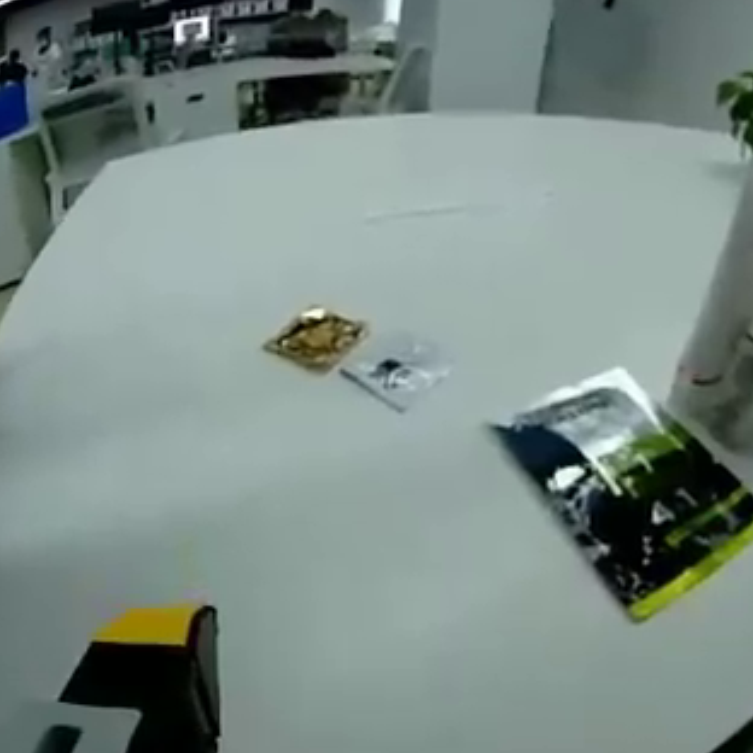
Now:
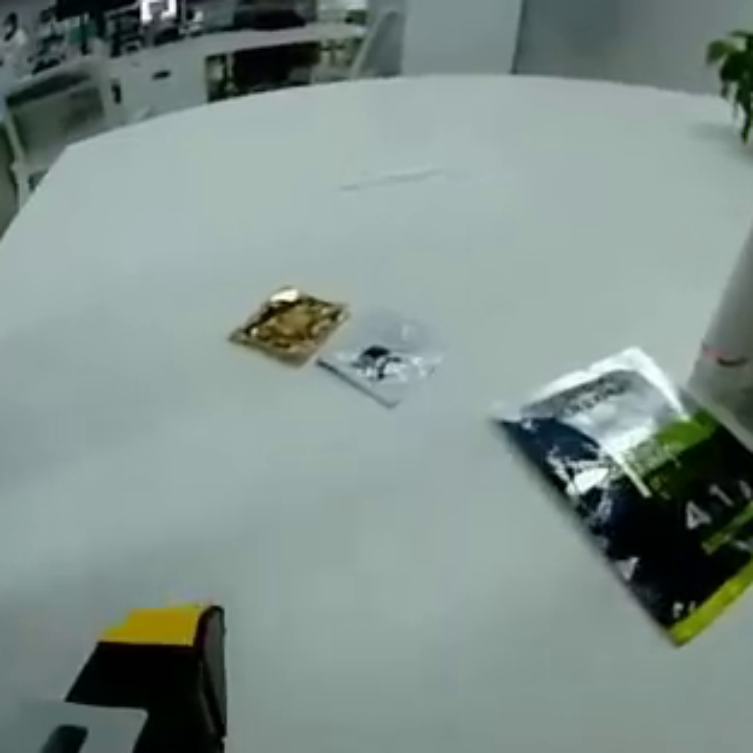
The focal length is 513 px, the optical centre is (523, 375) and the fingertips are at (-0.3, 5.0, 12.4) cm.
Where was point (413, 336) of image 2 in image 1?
[424, 352]
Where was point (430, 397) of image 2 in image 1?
[436, 405]
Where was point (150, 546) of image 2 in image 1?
[179, 520]
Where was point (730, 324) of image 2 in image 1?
[702, 347]
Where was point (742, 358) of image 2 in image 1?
[714, 377]
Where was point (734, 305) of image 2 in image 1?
[706, 330]
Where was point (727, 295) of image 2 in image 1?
[699, 321]
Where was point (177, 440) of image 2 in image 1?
[210, 432]
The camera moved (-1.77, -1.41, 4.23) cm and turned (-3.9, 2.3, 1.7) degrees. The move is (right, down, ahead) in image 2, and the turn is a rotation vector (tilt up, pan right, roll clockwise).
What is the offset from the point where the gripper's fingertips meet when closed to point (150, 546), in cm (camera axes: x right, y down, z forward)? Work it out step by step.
In image 1: (179, 520)
Lens distortion: too large to triangulate
Depth ~ 18.7 cm
Right of the camera ~ -17.8 cm
Down from the camera ~ 8.2 cm
From the fingertips = (right, down, depth) - fingertips = (-17.8, 8.2, 18.7) - (-0.3, 5.0, 12.4) = (-17.5, 3.2, 6.3) cm
Between the fingers? no
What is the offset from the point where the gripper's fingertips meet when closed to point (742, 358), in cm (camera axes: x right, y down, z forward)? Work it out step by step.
In image 1: (714, 377)
Lens distortion: too large to triangulate
Depth ~ 28.7 cm
Right of the camera ~ 13.1 cm
Down from the camera ~ -1.0 cm
From the fingertips = (right, down, depth) - fingertips = (13.1, -1.0, 28.7) - (-0.3, 5.0, 12.4) = (13.4, -6.0, 16.3) cm
Between the fingers? no
